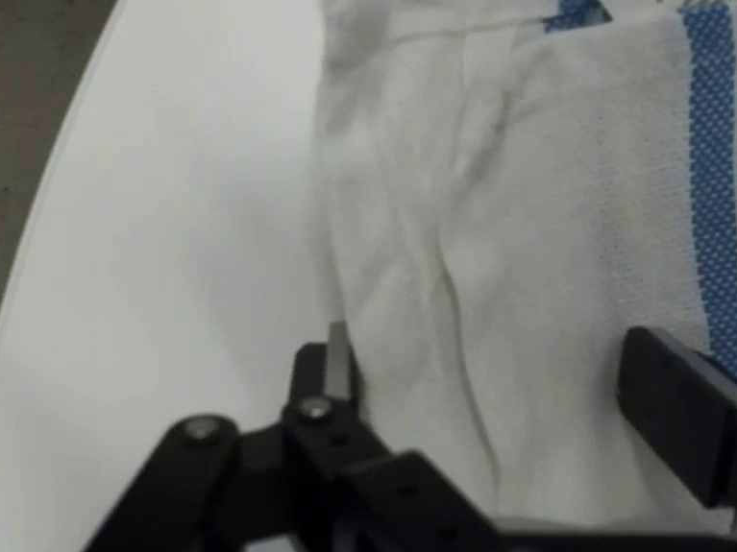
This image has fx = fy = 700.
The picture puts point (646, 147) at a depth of 157 mm.
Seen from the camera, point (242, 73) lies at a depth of 172 mm.
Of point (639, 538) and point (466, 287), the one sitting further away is point (466, 287).
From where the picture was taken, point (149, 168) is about 172 mm away.
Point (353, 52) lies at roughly 158 mm from the camera.
